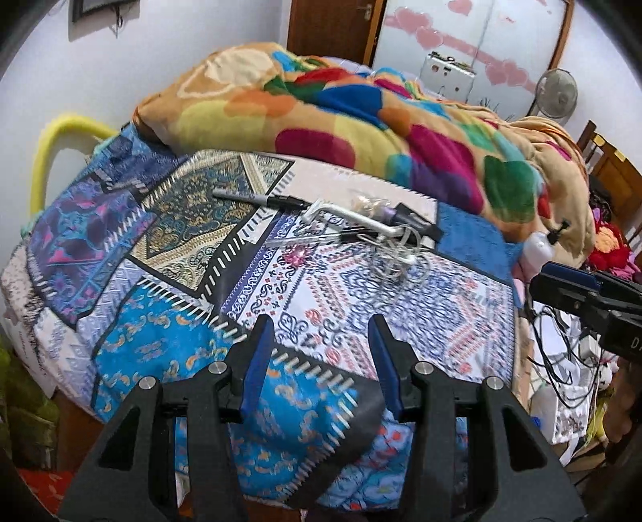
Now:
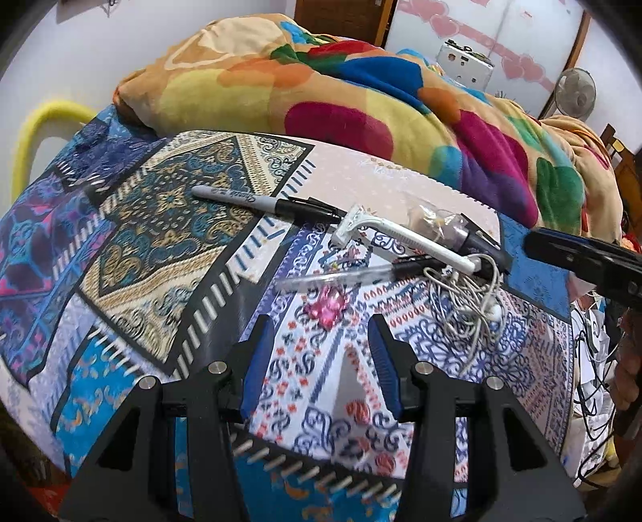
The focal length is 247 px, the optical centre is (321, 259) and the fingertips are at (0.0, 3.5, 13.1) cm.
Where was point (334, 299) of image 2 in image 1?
[301, 252]
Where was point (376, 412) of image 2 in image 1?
[325, 319]
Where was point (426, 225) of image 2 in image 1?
[362, 208]
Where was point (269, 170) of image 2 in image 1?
[264, 179]
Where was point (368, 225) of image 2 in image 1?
[325, 210]
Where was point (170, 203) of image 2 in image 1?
[197, 200]
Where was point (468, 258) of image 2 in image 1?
[393, 227]
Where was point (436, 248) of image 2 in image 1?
[369, 222]
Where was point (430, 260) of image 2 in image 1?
[367, 230]
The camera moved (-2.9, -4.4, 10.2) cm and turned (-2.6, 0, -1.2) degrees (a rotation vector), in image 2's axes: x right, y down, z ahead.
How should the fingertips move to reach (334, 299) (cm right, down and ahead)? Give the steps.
Same point in image 1: (301, 252)
Lens distortion: small
With the camera's turn undone = (301, 252) rotated by (2.6, 0, 1.2) degrees = (301, 240)
Shift in y = 240 − 299 = -59 px
Pixels from centre = 240 − 259 = -19 px
Depth = (focal length × move down − pixels from centre × move ahead) ÷ shift = (247 × (-4.4) − (-19) × 10.2) ÷ (-59) = (-1086.8 − (-193.8)) ÷ (-59) = -893 ÷ (-59) = 15.1 cm
Right of the camera = (x − centre x) × depth ÷ focal length = (334 − 321) × 15.1 ÷ 247 = 0.8 cm
Down from the camera = (y − centre y) × depth ÷ focal length = (299 − 259) × 15.1 ÷ 247 = 2.4 cm
From the fingertips = (right, down, depth) − fingertips = (0.8, 2.4, 15.1) − (0.0, 3.5, 13.1) = (0.8, -1.1, 2.0) cm
Between the fingers? no
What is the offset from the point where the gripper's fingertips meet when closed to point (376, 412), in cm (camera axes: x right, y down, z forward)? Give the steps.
Same point in image 1: (325, 319)
Lens distortion: too large to triangulate
Estimated depth ≈ 12.0 cm
Right of the camera ≈ 3.2 cm
Down from the camera ≈ 8.9 cm
From the fingertips = (right, down, depth) − fingertips = (3.2, 8.9, 12.0) − (0.0, 3.5, 13.1) = (3.2, 5.4, -1.1) cm
Between the fingers? no
